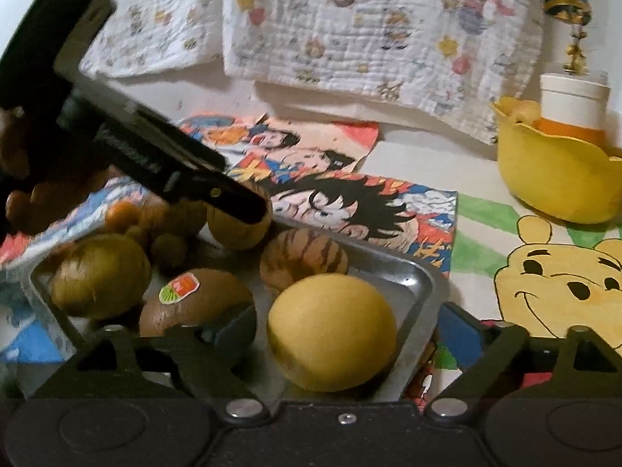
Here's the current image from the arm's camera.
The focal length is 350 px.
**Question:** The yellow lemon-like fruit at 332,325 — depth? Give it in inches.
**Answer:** It's 5.5 inches away.

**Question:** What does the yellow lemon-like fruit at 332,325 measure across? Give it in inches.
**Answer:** Close to 2.2 inches.

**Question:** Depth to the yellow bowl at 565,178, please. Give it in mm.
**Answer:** It's 288 millimeters away.

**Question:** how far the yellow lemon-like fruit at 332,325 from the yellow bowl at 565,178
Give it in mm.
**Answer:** Approximately 276 millimeters.

